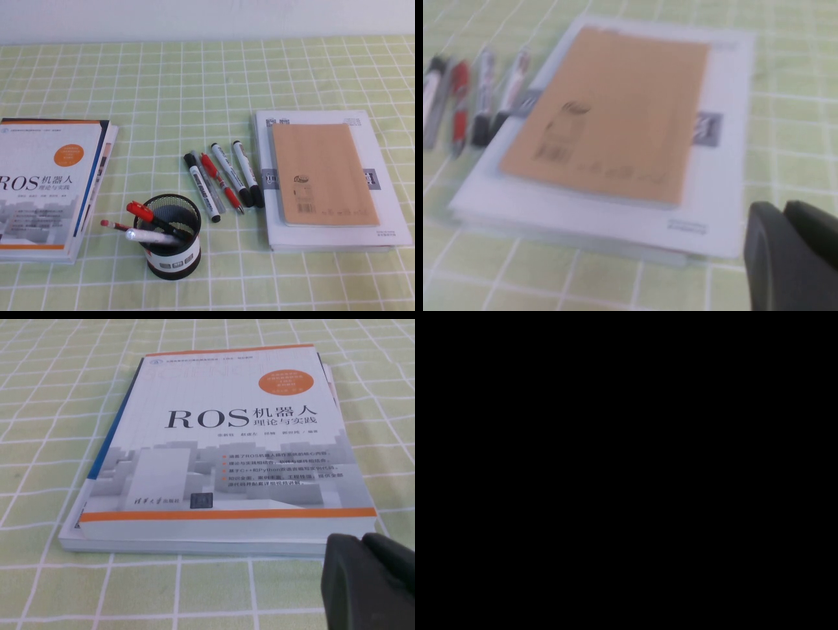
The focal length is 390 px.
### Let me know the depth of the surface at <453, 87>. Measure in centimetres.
Around 42.5 cm.

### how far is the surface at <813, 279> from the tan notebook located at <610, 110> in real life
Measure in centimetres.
Around 28.9 cm.

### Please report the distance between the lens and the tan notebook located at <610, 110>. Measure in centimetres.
Around 35.0 cm.

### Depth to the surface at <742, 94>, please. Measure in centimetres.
Around 37.3 cm.

